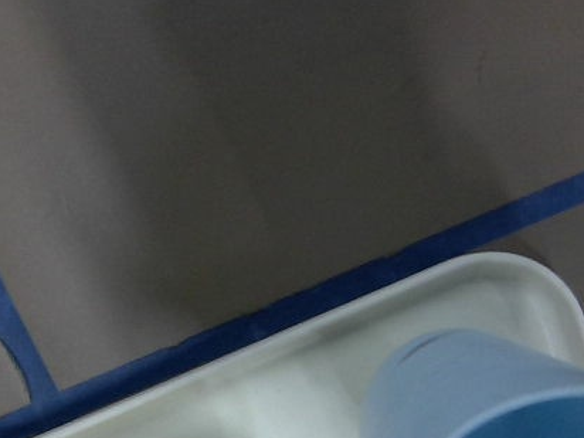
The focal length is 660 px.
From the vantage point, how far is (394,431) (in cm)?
15.2

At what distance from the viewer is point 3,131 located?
206mm

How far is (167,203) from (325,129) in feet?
0.181

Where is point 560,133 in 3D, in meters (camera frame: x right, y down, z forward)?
(0.089, -0.028, 0.217)

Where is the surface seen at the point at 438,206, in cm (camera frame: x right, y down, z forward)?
(4.9, -0.4, 21.7)

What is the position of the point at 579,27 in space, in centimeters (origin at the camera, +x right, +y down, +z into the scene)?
(9.3, -6.2, 21.4)

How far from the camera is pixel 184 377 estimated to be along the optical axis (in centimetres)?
20.8

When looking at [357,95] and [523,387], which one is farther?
[357,95]

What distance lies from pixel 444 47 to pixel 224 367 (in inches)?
4.92

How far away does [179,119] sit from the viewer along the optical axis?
209 mm

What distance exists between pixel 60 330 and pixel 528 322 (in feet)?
0.507

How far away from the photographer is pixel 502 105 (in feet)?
0.706

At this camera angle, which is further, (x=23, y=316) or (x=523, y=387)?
(x=23, y=316)

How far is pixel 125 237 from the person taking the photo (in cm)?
21.1

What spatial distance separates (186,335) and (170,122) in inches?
2.70

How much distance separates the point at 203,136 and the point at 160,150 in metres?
0.014

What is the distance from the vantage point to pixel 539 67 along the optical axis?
215 millimetres

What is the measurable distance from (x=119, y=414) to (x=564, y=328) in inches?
5.91

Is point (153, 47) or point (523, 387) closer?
point (523, 387)

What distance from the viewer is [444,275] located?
212 mm

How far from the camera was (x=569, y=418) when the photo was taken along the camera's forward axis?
18.7 cm
